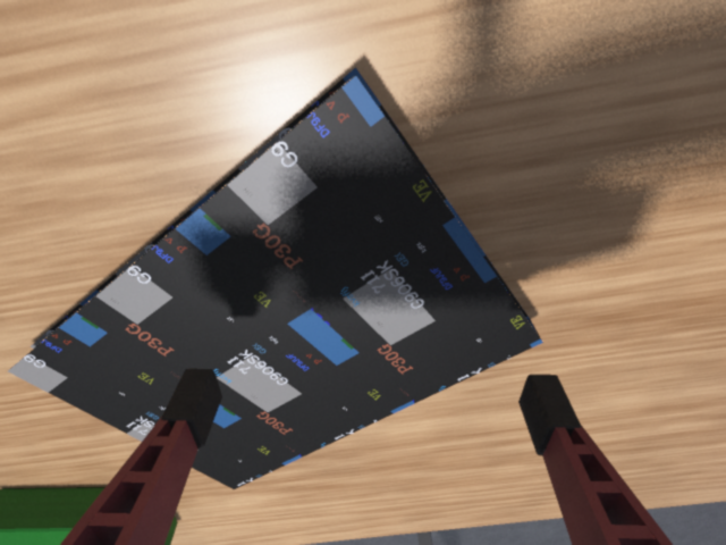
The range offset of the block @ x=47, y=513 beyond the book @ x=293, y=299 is 9 cm.
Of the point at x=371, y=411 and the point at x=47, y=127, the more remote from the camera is the point at x=371, y=411.
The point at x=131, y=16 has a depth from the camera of 11 cm.
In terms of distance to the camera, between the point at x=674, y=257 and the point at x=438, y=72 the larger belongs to the point at x=674, y=257.
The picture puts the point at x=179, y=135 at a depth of 13 cm.
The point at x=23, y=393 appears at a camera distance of 20 cm.
